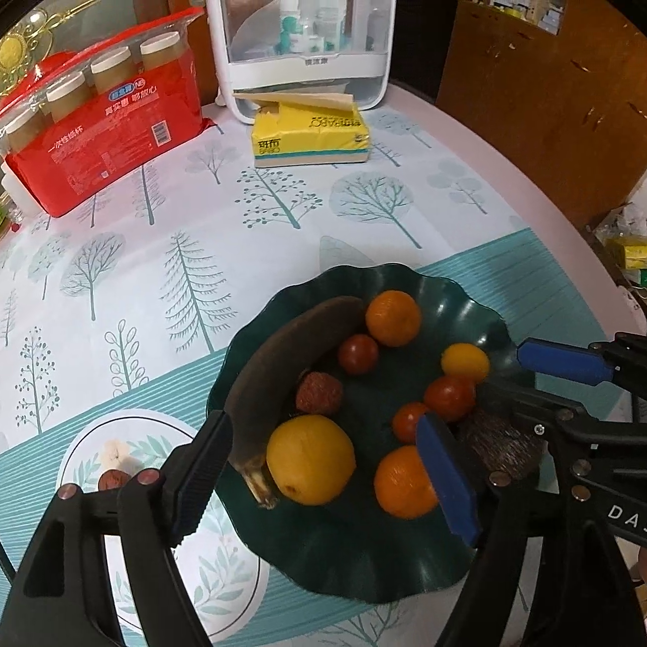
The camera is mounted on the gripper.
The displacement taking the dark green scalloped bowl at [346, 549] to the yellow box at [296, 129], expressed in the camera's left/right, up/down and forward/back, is 43 millimeters left, 367 millimeters up and 119 millimeters forward.
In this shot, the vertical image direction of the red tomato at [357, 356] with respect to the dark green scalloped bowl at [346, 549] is up.
